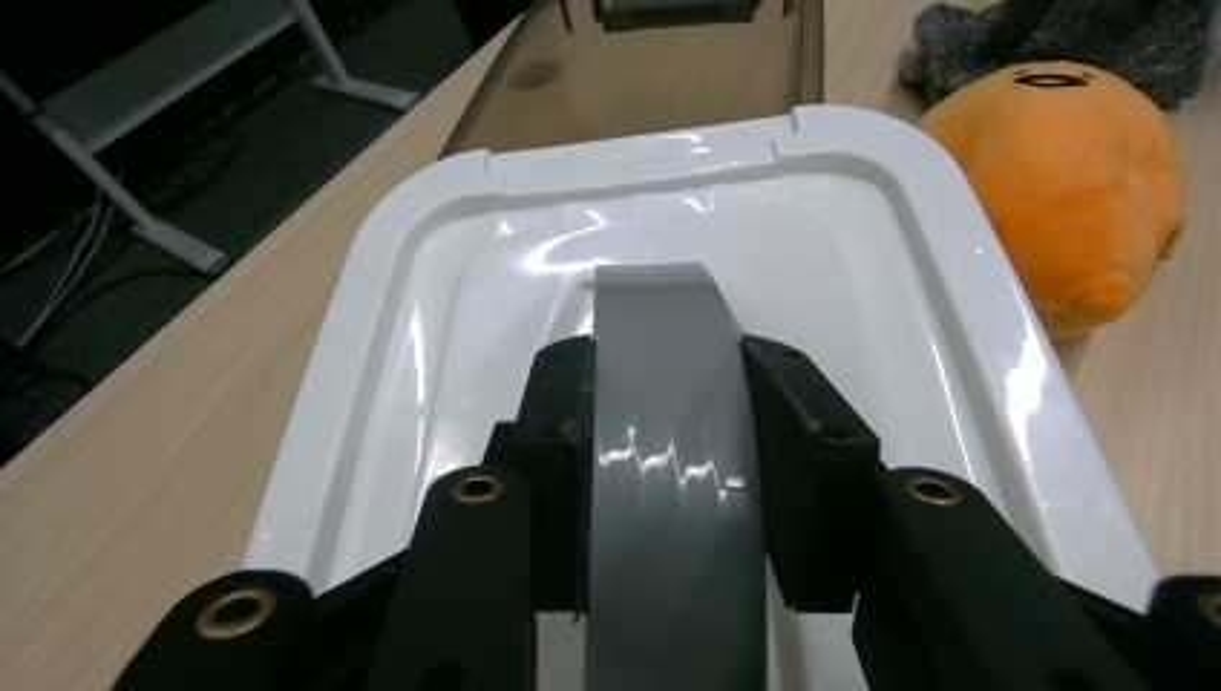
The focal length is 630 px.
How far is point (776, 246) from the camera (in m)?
0.18
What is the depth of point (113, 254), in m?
1.80
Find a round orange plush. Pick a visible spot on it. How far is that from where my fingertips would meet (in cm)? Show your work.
Where the fingertips would meet: pixel (663, 387), depth ≈ 11.4 cm
Round orange plush: pixel (1058, 139), depth ≈ 25.7 cm
Ahead = object depth - fingertip depth = 25.7 - 11.4 = 14.3 cm
Right of the fingertips ≈ 17.6 cm
Down from the fingertips ≈ -9.3 cm
Straight-line distance = sqrt(ahead^2 + right^2 + down^2) = sqrt(14.3^2 + 17.6^2 + (-9.3)^2) = 24.5 cm
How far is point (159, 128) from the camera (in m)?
2.06
